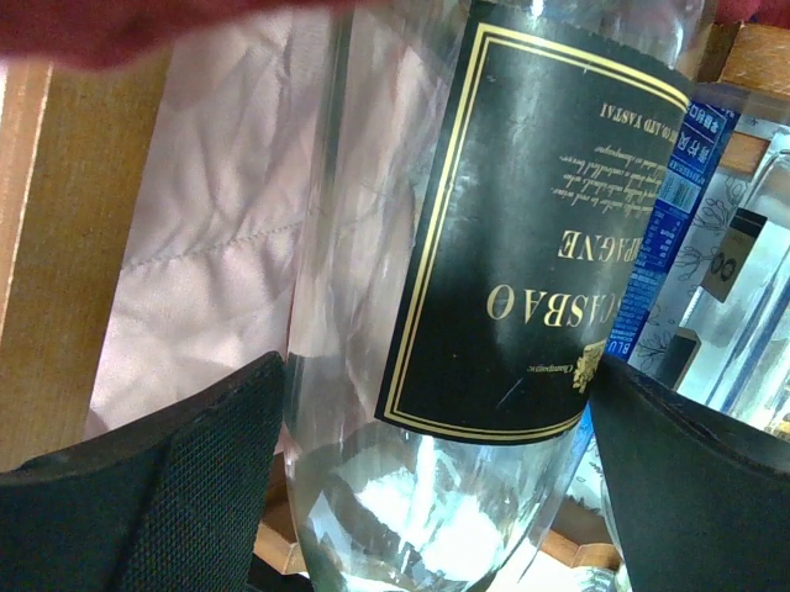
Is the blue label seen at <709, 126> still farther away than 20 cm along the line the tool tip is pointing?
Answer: nope
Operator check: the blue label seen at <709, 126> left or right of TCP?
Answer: right
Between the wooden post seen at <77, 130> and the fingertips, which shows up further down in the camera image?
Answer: the fingertips
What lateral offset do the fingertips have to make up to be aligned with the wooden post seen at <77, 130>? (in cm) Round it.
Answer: left by 7 cm
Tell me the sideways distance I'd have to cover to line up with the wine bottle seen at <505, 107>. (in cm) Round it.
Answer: right by 1 cm
